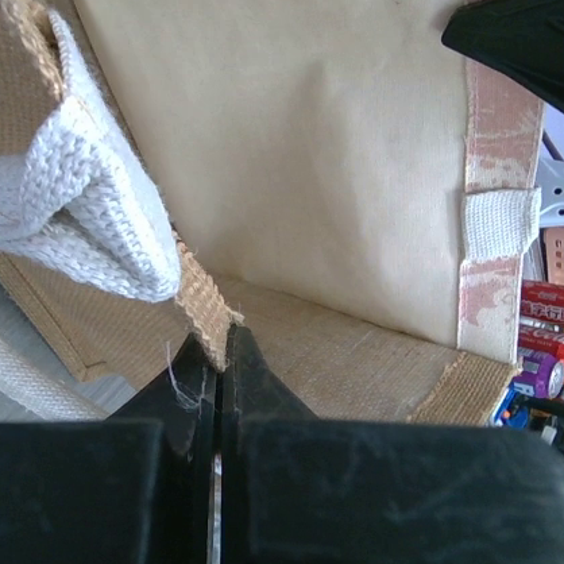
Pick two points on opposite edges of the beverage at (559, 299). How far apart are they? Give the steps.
True size ~ 5.7 cm
Endpoints: (554, 322), (562, 287)
Apparent size = sqrt((562 - 554)**2 + (322 - 287)**2) = 36 px
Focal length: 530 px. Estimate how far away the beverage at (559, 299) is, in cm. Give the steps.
Depth = focal length * true size / apparent size = 530 * 5.7 / 36 = 83.9 cm
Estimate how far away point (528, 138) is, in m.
0.209
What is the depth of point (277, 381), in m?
0.100
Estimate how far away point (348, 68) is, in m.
0.219
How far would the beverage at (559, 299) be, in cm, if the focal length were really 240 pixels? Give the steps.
Depth = focal length * true size / apparent size = 240 * 5.7 / 36 = 38.0 cm
